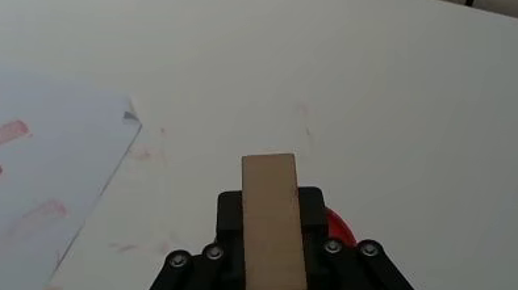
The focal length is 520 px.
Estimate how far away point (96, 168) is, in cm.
26.1
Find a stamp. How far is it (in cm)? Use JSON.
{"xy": [271, 227], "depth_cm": 15.4}
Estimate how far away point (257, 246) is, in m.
0.151
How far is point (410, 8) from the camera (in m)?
0.332
